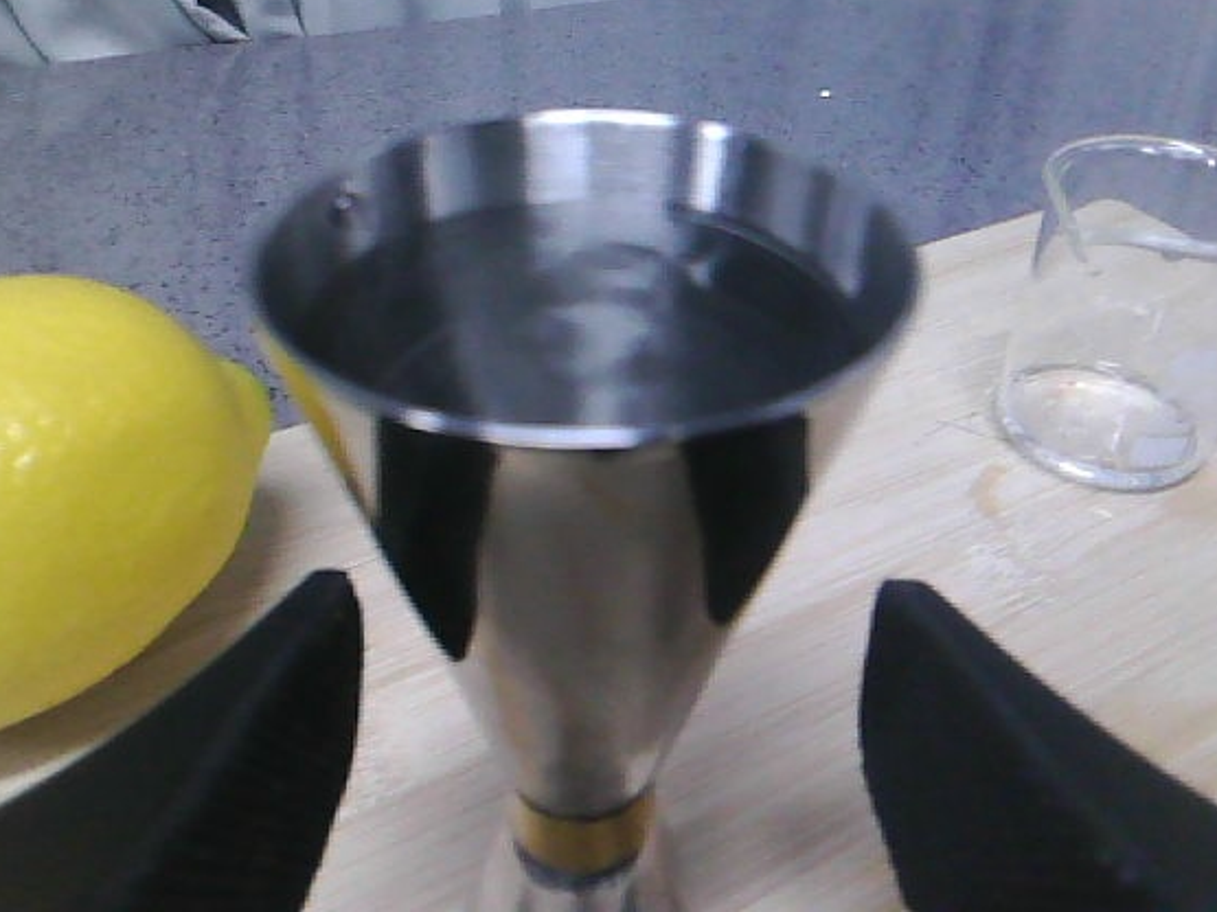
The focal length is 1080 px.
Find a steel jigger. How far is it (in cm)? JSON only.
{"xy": [588, 430], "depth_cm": 6.0}
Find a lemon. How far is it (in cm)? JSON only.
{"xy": [62, 496], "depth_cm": 15.2}
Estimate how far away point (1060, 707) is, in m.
0.088
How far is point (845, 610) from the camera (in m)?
0.202
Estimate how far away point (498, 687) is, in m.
0.082
